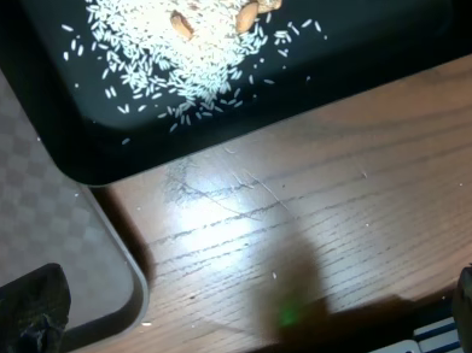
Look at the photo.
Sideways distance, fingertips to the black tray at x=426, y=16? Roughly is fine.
Right 4 inches
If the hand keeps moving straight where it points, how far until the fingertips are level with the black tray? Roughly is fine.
8 inches
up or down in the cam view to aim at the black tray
Up
